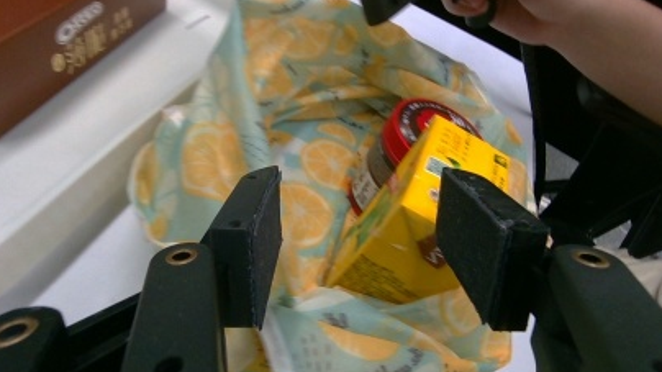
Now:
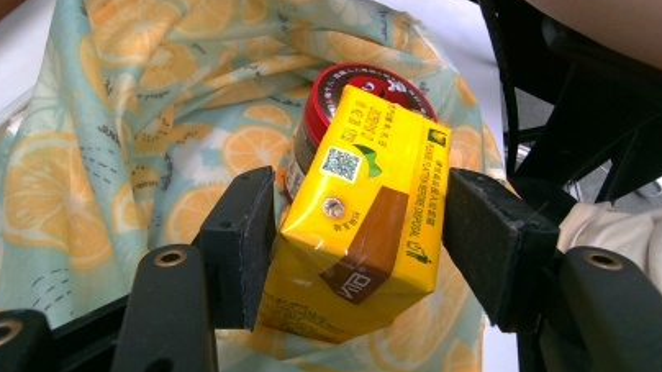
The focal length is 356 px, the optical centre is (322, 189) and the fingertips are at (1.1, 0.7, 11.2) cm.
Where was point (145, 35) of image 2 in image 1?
[271, 55]
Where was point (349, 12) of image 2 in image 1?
[424, 58]
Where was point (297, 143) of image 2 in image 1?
[370, 157]
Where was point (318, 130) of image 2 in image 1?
[396, 147]
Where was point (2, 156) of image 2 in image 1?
[163, 137]
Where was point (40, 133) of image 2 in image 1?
[202, 122]
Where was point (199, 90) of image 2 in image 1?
[290, 105]
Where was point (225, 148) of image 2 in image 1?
[303, 154]
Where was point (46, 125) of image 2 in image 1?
[206, 116]
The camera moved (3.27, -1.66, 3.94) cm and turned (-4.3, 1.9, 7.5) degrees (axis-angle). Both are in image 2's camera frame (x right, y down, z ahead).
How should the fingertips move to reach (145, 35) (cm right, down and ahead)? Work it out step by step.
Same point in image 1: (271, 55)
Lens distortion: small
Without the rotation = (271, 55) rotated by (4.3, -1.9, -7.5) degrees = (238, 32)
Disparity in x = 238 - 145 = 93 px
Pixels from centre = 238 - 322 = -84 px
Depth = (focal length * move right - pixels from centre * move ahead) / disparity = (356 * 3.27 - (-84) * 3.94) / 93 = (1164.12 - (-330.96)) / 93 = 1495.08 / 93 = 16.1 cm
Right of the camera ~ -8.2 cm
Down from the camera ~ -7.0 cm
Offset = (right, down, depth) - fingertips = (-8.2, -7.0, 16.1) - (1.1, 0.7, 11.2) = (-9.3, -7.7, 4.9) cm
Would closing now pinch that exact spot? no
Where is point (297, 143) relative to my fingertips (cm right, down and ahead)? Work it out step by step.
Same point in image 1: (370, 157)
Lens distortion: small
Without the rotation = (370, 157) rotated by (4.3, -1.9, -7.5) degrees = (352, 125)
Disparity in x = 352 - 297 = 55 px
Pixels from centre = 352 - 322 = 30 px
Depth = (focal length * move right - pixels from centre * move ahead) / disparity = (356 * 3.27 - 30 * 3.94) / 55 = (1164.12 - 118.2) / 55 = 1045.92 / 55 = 19.0 cm
Right of the camera = (x - centre x) * depth / focal length = (297 - 322) * 19.0 / 356 = -1.3 cm
Down from the camera = (y - centre y) * depth / focal length = (143 - 189) * 19.0 / 356 = -2.5 cm
Offset = (right, down, depth) - fingertips = (-1.3, -2.5, 19.0) - (1.1, 0.7, 11.2) = (-2.4, -3.2, 7.8) cm
Would closing now pinch that exact spot? no
